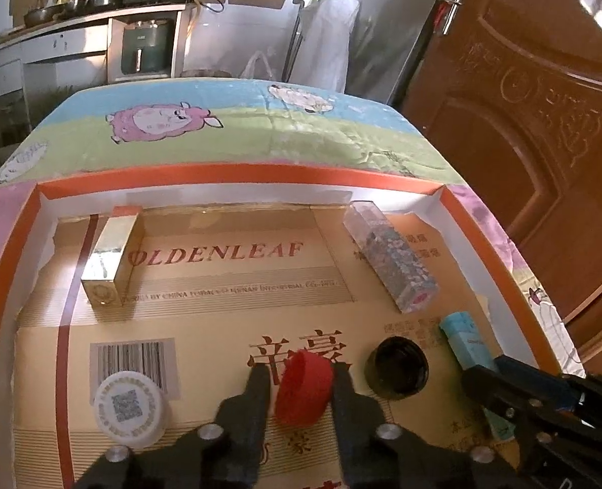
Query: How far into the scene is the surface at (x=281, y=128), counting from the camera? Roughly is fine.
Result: The distance between the lens and the surface at (x=281, y=128) is 31 centimetres.
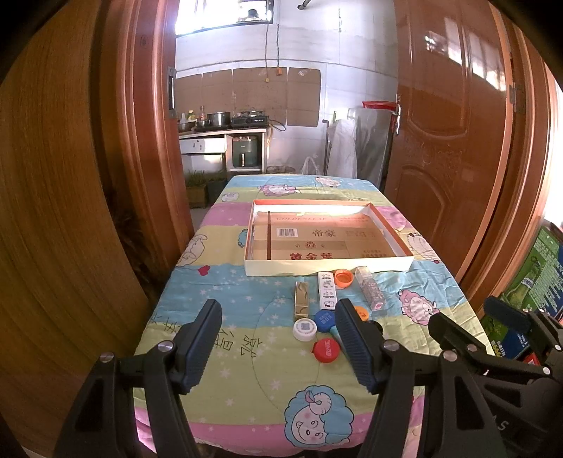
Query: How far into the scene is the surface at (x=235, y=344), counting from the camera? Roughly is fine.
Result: The distance between the lens and the surface at (x=235, y=344) is 24 centimetres.
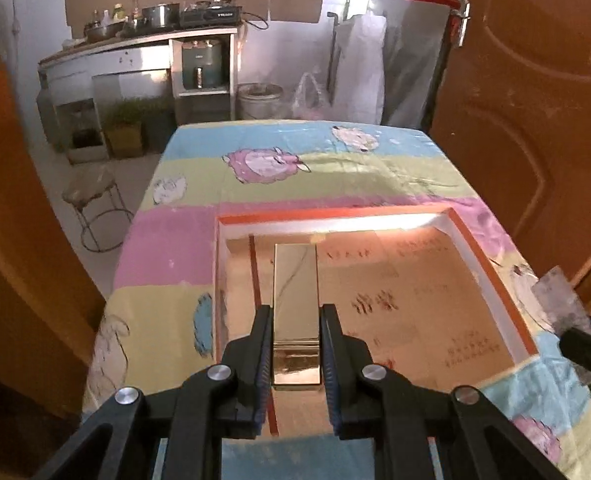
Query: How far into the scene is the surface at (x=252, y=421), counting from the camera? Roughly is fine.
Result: The distance between the lens and the surface at (x=252, y=421) is 7 centimetres.
